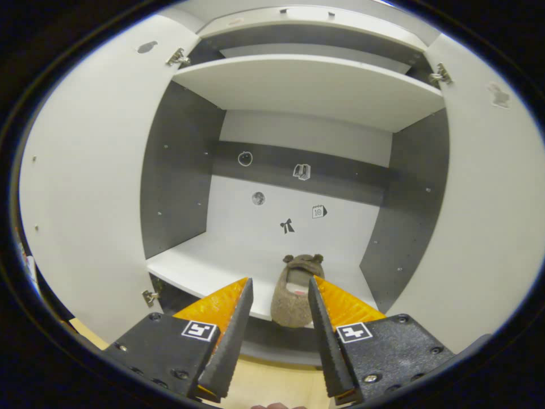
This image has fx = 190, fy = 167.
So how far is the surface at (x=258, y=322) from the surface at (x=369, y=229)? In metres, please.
0.418 m

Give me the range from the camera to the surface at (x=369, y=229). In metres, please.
0.436 m

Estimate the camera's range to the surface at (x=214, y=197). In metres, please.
0.535 m

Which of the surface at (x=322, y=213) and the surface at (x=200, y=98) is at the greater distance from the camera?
the surface at (x=322, y=213)

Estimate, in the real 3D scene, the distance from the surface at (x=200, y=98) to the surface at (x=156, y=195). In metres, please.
0.273 m

